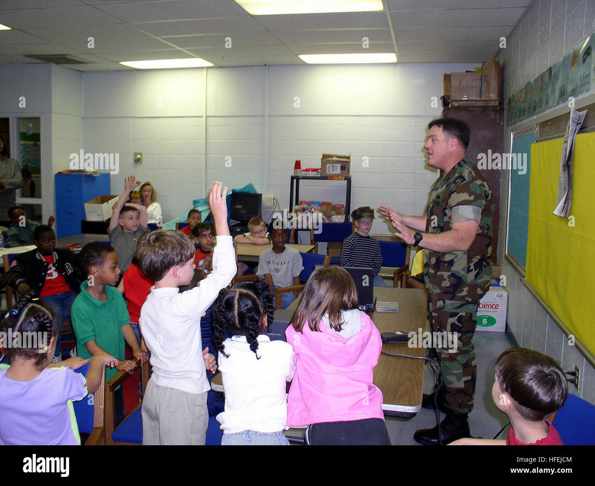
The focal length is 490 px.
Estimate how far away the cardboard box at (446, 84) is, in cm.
602.0
